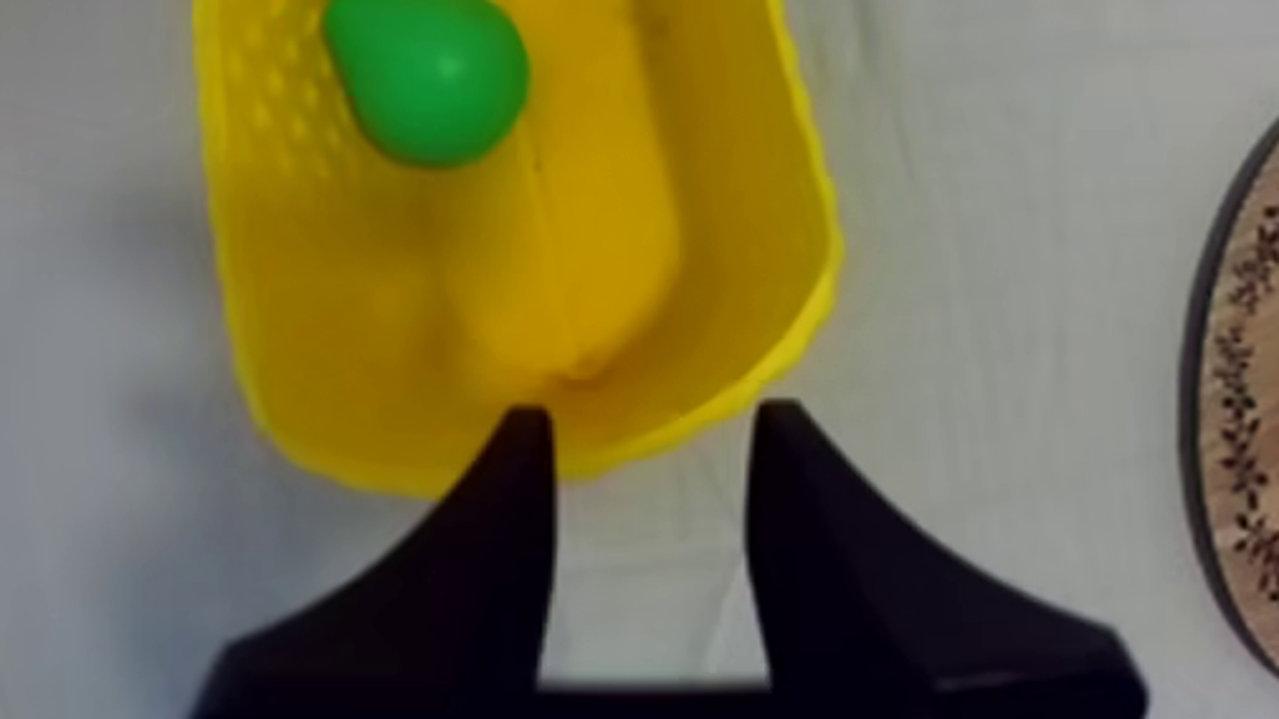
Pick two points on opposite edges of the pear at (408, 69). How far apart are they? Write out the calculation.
Actual span ~ 7.4 cm
Edges: (331, 52), (524, 96)
Span in the image = sqrt((524 - 331)**2 + (96 - 52)**2) = 198 px
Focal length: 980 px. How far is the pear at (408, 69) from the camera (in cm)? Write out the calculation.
Distance = focal length * actual span / span in the image = 980 * 7.4 / 198 = 36.6 cm
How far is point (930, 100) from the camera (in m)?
0.40
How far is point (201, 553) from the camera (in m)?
0.40
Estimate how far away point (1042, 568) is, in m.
0.37
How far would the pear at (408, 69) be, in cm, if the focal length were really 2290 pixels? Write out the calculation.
Distance = focal length * actual span / span in the image = 2290 * 7.4 / 198 = 85.6 cm
